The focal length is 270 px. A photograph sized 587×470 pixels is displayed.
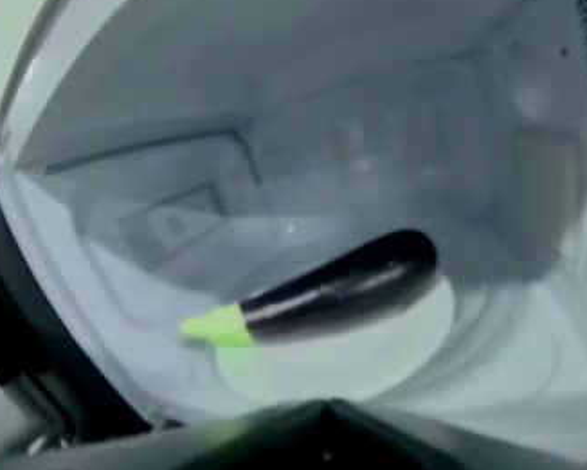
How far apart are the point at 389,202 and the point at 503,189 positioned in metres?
0.122

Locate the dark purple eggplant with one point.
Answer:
(337,289)

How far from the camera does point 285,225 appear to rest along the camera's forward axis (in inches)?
14.61

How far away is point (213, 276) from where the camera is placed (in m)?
0.274

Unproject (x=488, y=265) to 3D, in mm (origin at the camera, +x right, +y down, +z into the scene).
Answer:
(141, 19, 166)

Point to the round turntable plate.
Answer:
(364, 350)

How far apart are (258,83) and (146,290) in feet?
0.720

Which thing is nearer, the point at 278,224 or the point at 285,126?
the point at 285,126

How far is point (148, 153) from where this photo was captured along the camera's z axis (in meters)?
0.226

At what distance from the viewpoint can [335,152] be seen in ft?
0.984

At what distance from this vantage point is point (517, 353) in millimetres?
93

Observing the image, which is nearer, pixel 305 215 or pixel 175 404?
pixel 175 404

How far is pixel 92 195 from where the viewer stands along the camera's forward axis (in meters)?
0.177

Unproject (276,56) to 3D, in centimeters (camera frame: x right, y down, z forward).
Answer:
(-1.7, -15.5, 21.9)

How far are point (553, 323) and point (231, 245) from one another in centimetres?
30.0

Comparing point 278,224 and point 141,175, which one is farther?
point 278,224

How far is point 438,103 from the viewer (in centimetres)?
23.2

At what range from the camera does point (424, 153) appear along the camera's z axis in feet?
0.848

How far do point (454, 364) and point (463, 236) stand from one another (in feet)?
0.506
